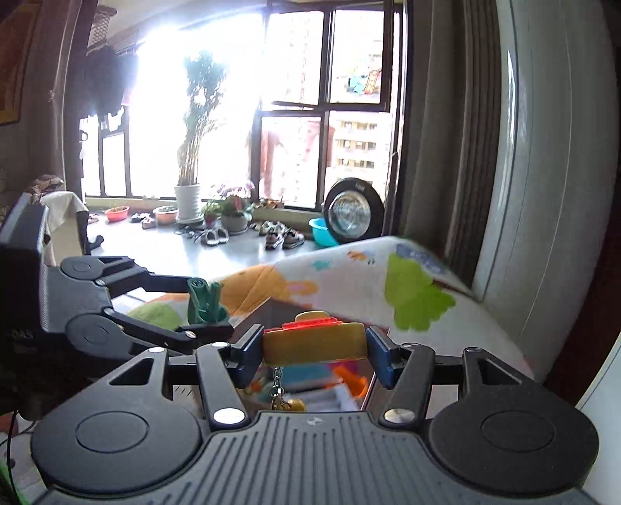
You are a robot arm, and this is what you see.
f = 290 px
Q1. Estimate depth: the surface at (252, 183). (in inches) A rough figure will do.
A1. 109 in from the camera.

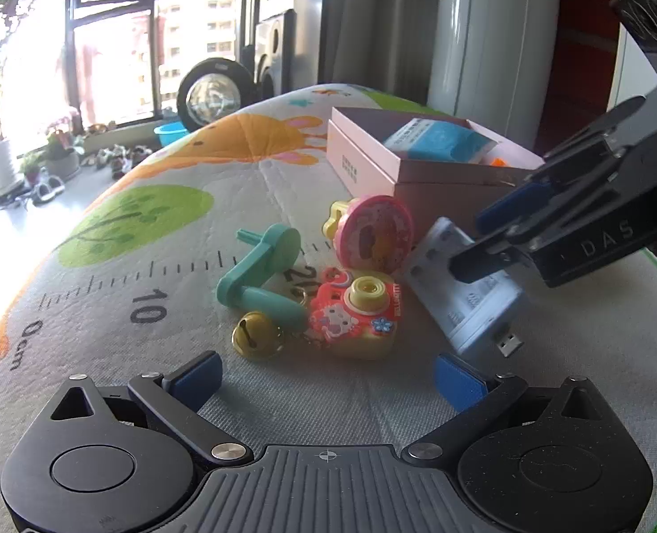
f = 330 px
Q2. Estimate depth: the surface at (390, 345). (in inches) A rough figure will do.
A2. 6 in from the camera.

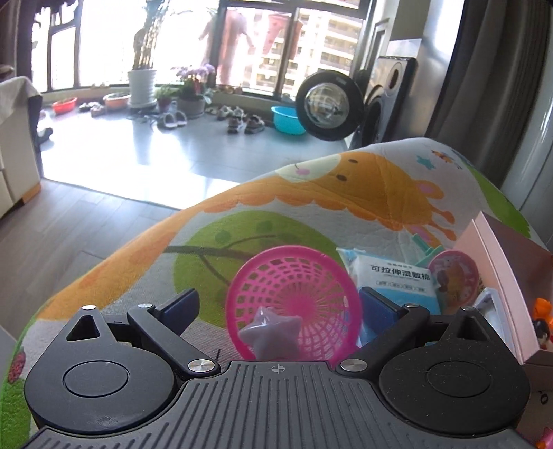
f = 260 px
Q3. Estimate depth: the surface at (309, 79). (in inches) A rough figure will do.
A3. 61 in from the camera.

